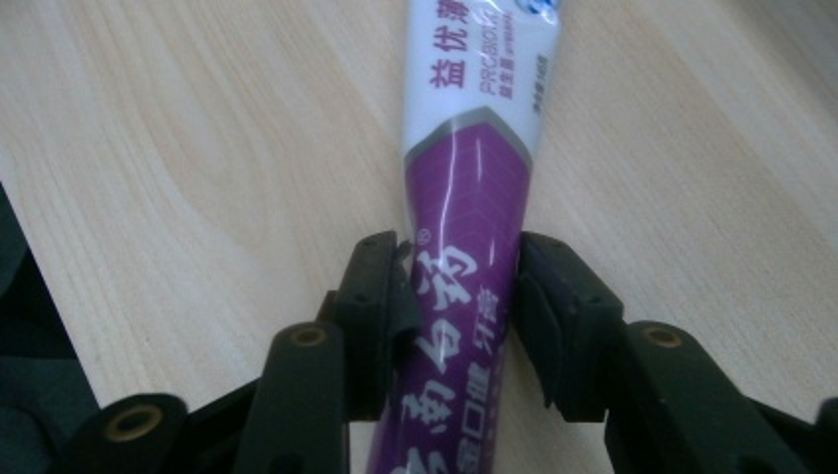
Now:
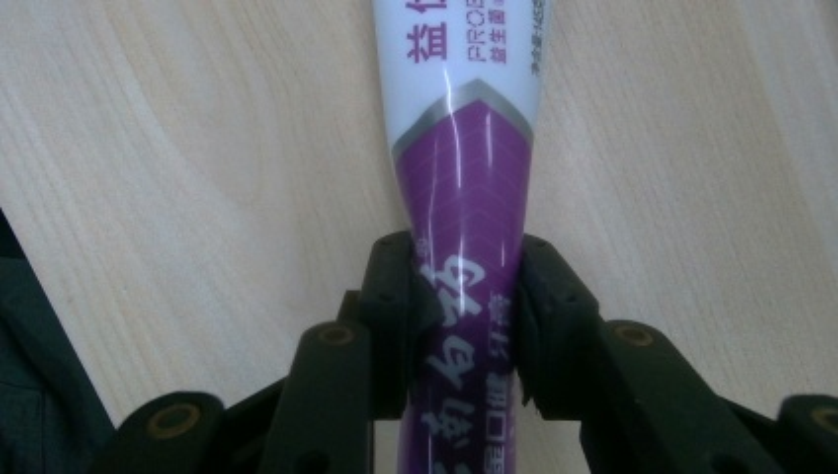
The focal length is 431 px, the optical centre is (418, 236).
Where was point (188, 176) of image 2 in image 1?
[203, 230]
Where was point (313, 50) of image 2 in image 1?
[303, 111]
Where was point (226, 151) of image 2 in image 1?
[235, 203]
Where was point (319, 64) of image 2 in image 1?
[309, 121]
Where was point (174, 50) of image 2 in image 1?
[191, 128]
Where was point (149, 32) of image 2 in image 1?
[171, 118]
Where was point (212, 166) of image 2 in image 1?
[223, 218]
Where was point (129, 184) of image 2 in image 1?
[153, 244]
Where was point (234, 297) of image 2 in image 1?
[246, 335]
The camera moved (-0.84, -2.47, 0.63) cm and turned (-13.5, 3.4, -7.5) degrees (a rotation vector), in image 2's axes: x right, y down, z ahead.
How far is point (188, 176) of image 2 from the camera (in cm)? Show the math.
Match in image 1: (203, 230)
Lens distortion: small
Corrected for the turn = (203, 230) rotated by (13.5, -3.4, 7.5) degrees = (170, 92)
Disparity in y = 92 - 176 = -84 px
Pixels from centre = 92 - 236 = -144 px
Depth = (focal length * move down - pixels from centre * move ahead) / disparity = (431 * (-2.47) - (-144) * 0.63) / (-84) = (-1064.57 - (-90.72)) / (-84) = -973.85 / (-84) = 11.6 cm
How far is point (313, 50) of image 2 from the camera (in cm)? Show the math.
Match in image 1: (303, 111)
Lens distortion: small
Corrected for the turn = (303, 111) rotated by (13.5, -3.4, 7.5) degrees = (287, -31)
Disparity in y = -31 - 50 = -81 px
Pixels from centre = -31 - 236 = -267 px
Depth = (focal length * move down - pixels from centre * move ahead) / disparity = (431 * (-2.47) - (-267) * 0.63) / (-81) = (-1064.57 - (-168.21)) / (-81) = -896.36 / (-81) = 11.1 cm
